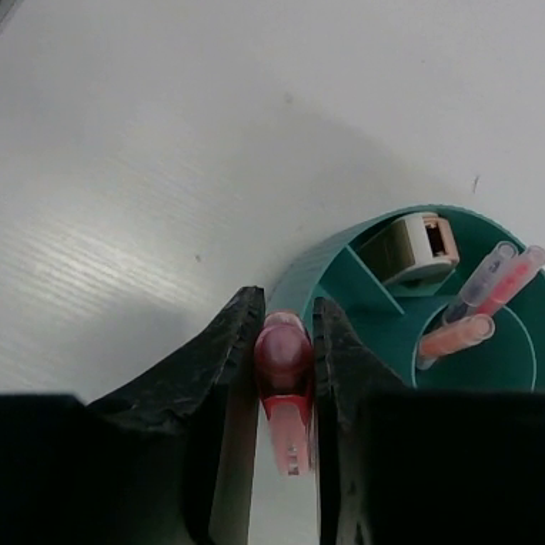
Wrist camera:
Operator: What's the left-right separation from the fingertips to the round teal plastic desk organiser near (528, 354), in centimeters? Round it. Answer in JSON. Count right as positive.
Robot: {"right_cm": 10}
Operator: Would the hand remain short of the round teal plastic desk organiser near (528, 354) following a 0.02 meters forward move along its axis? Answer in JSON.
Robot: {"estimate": true}
